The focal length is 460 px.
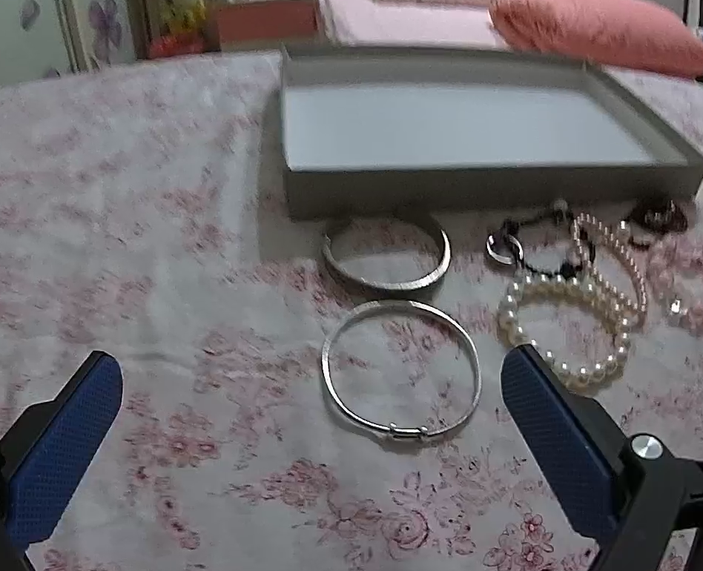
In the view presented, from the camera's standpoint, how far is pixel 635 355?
204 millimetres

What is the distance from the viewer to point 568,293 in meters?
0.23

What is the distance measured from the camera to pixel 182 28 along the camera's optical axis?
1.80 metres

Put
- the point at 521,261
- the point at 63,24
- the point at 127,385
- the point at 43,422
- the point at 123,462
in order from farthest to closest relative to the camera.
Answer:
the point at 63,24 > the point at 521,261 > the point at 127,385 > the point at 123,462 > the point at 43,422

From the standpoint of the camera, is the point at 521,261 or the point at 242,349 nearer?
the point at 242,349

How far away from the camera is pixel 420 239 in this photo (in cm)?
25.6

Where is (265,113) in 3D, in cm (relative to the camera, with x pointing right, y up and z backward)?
(-7.0, 14.0, -35.0)

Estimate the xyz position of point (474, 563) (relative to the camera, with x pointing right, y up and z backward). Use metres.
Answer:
(0.047, -0.104, -0.143)

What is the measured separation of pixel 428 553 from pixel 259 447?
0.08m

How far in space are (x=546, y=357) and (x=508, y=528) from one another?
0.08 m

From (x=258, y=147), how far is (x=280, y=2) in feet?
5.86

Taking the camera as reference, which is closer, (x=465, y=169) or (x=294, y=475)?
(x=294, y=475)

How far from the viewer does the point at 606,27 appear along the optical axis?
106.3 cm

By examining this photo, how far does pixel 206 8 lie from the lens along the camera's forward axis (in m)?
1.74

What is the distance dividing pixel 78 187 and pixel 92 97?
170 millimetres

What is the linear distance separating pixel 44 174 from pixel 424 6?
177.4 cm

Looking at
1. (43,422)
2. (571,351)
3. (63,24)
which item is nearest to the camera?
(43,422)

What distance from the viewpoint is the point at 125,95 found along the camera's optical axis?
0.38 m

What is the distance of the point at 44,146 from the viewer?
0.32 m

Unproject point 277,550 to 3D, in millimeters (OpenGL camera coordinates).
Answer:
(-24, -97, -145)

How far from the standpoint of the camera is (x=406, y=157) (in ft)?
1.02

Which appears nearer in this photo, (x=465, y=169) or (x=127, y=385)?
(x=127, y=385)

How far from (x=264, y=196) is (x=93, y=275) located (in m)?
0.11
